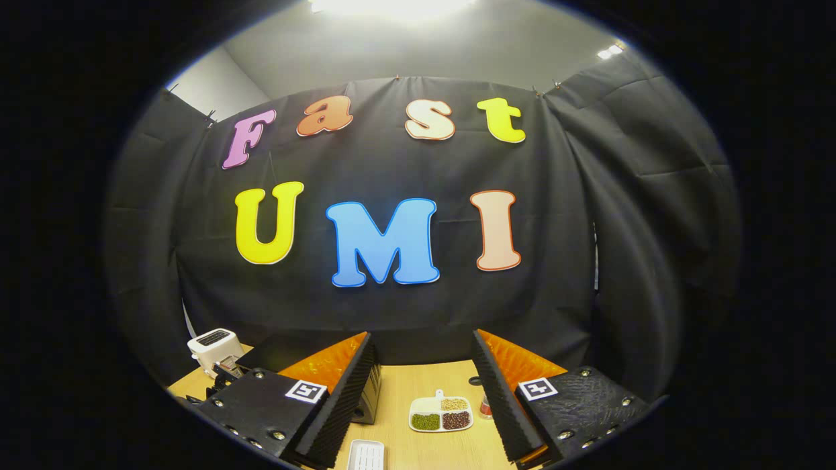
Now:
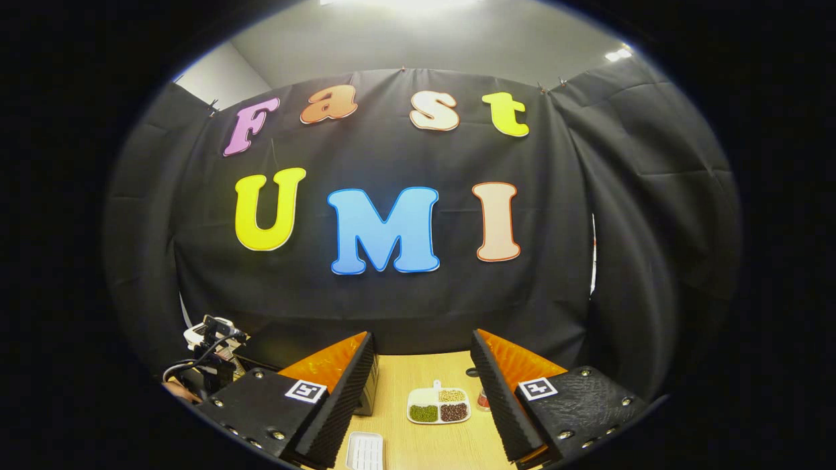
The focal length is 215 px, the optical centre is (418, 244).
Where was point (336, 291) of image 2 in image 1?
[337, 303]
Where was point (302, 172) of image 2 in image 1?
[300, 185]
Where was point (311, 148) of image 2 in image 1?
[308, 160]
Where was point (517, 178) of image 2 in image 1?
[515, 185]
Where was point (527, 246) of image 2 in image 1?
[528, 254]
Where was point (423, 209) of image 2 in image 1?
[421, 220]
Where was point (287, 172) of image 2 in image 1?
[285, 185]
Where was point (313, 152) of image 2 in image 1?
[310, 164]
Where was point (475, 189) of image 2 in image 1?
[473, 198]
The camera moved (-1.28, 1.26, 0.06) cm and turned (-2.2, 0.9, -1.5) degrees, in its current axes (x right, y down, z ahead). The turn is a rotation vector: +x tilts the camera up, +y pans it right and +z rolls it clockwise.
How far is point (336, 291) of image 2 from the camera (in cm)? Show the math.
Match in image 1: (337, 303)
Lens distortion: too large to triangulate
Depth by eye ≈ 60.5 cm
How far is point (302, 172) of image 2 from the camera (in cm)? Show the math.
Match in image 1: (300, 185)
Lens distortion: too large to triangulate
Depth by eye ≈ 58.1 cm
